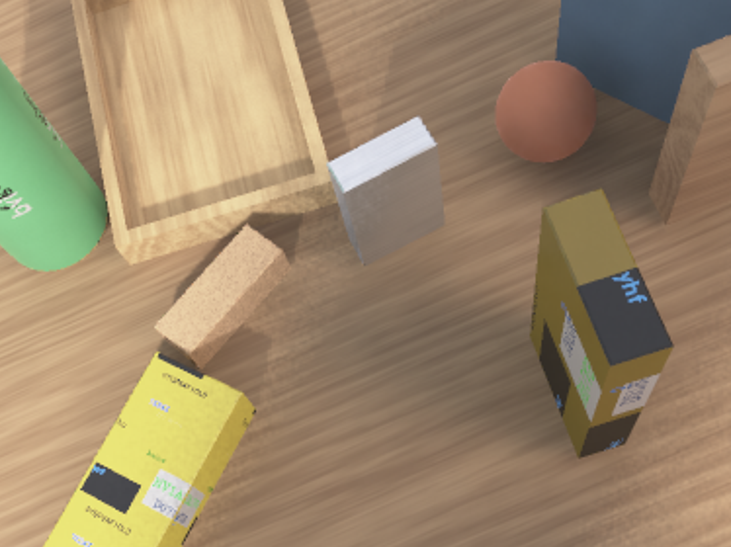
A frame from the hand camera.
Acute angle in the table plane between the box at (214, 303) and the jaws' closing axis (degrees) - 49 degrees
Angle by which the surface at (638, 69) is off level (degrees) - 90 degrees
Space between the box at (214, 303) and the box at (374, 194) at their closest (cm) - 2.9 centimeters
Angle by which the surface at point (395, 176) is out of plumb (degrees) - 1 degree
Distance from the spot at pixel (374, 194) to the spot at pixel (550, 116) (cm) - 8.4 centimeters
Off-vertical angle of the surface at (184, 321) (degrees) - 90 degrees
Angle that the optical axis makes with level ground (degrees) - 65 degrees
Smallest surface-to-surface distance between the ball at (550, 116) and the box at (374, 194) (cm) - 3.7 centimeters
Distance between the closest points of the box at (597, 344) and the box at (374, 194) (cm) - 6.5 centimeters
